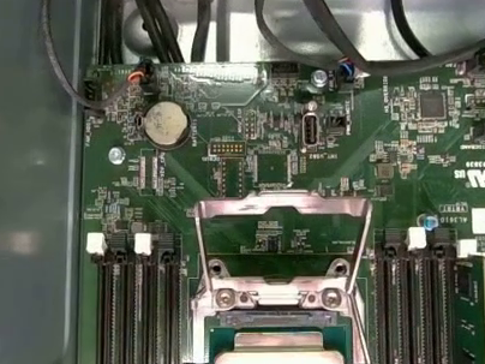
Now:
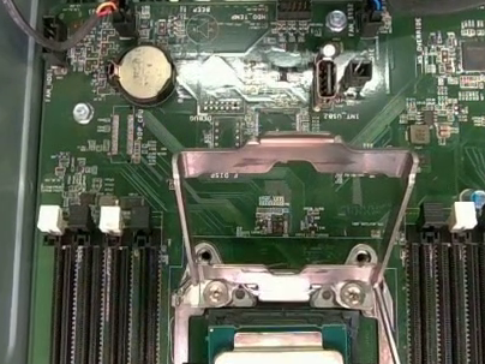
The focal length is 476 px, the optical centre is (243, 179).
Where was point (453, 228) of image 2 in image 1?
[408, 247]
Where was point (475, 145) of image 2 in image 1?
[430, 179]
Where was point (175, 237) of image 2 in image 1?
[192, 254]
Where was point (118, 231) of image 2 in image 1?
[148, 252]
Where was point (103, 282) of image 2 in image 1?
[136, 290]
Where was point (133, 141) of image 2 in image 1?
[157, 177]
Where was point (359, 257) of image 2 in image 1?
[337, 269]
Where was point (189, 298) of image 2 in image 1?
[204, 302]
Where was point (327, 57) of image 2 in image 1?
[310, 111]
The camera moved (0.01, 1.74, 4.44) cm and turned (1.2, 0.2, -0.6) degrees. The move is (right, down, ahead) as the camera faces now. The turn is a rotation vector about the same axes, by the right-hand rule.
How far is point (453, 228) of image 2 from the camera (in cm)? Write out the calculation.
Same point in image 1: (408, 247)
Lens distortion: small
With the camera's turn undone = (408, 247) rotated by (-1.2, -0.2, 0.6) degrees = (406, 259)
Shift in x = 406 - 453 = -47 px
Pixels from centre = 406 - 243 = 163 px
Depth = (focal length * move right - pixels from centre * move ahead) / shift = (476 * 0.01 - 163 * 4.44) / (-47) = (4.76 - 723.72) / (-47) = -718.96 / (-47) = 15.3 cm
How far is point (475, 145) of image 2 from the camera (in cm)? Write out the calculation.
Same point in image 1: (430, 179)
Lens distortion: small
With the camera's turn undone = (430, 179) rotated by (-1.2, -0.2, 0.6) degrees = (428, 191)
Shift in x = 428 - 475 = -47 px
Pixels from centre = 428 - 243 = 185 px
Depth = (focal length * move right - pixels from centre * move ahead) / shift = (476 * 0.01 - 185 * 4.44) / (-47) = (4.76 - 821.4) / (-47) = -816.64 / (-47) = 17.4 cm
